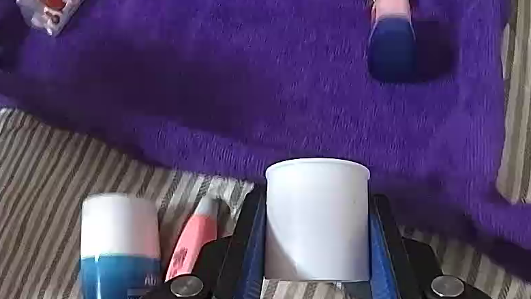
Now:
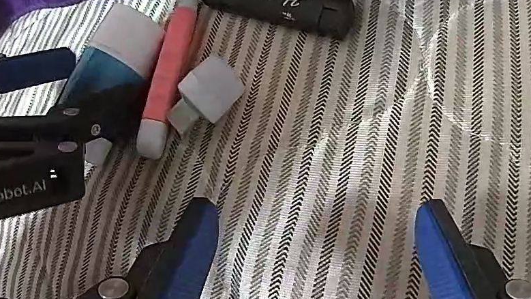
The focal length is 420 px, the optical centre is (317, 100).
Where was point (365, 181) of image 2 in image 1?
out of view
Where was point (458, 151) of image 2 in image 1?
out of view
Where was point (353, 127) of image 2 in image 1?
out of view
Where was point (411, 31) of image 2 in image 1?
out of view
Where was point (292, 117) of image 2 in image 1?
out of view
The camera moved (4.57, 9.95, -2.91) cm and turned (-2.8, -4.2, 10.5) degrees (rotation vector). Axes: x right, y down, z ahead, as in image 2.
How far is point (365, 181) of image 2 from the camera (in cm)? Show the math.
In image 1: out of view, so can't triangulate
Estimated depth: about 15.5 cm
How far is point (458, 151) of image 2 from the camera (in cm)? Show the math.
In image 1: out of view, so can't triangulate
Estimated depth: about 15.1 cm
